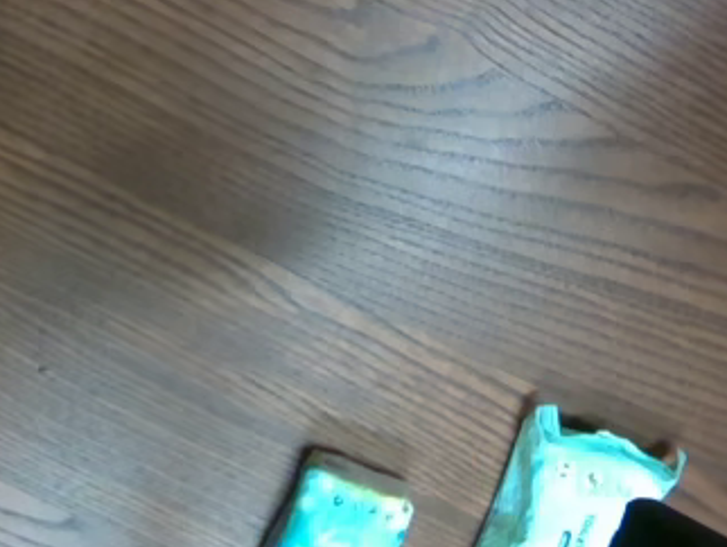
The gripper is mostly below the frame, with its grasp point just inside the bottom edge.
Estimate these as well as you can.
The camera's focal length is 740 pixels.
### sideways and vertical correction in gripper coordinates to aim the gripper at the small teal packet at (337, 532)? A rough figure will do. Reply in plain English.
Aligning the claw with the small teal packet at (337, 532) in the end effector's frame takes 37 mm right and 184 mm down.

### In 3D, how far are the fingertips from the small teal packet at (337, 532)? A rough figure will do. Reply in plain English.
Measured at the fingertips, my distance to the small teal packet at (337, 532) is 260 mm.

